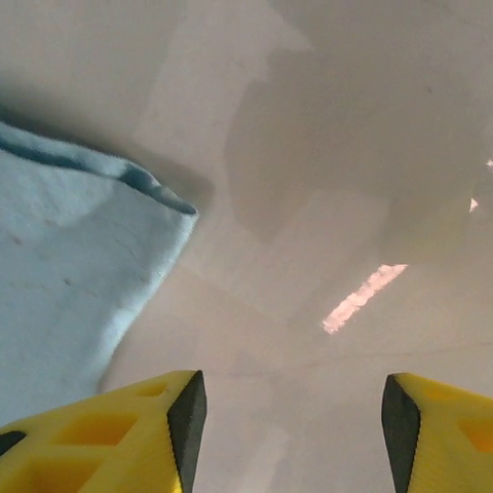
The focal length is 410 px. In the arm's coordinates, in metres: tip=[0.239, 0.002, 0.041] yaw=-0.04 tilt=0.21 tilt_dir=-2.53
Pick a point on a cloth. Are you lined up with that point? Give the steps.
Cloth: at (75, 235)
Where the gripper would land: (310, 308)
Offset right in the image ~ -0.069 m
Offset up in the image ~ 0.018 m
Image right, in the arm's axes = (cos(yaw), sin(yaw)) = (cos(-0.04), sin(-0.04)) = (0.999, -0.040)
Image up, in the arm's axes = (-sin(yaw), cos(yaw)) = (0.040, 0.999)
Move = offset right * image right + offset up * image up = -0.069 * (0.999, -0.040) + 0.018 * (0.040, 0.999) = (-0.068, 0.021) m
New position = tip + move = (0.239, 0.002) + (-0.068, 0.021) = (0.171, 0.023) m
Length of the move = sqrt((-0.068)**2 + 0.021**2) = 0.071 m
Lined up (within 0.02 m)? 0.071 >= 0.02, so no
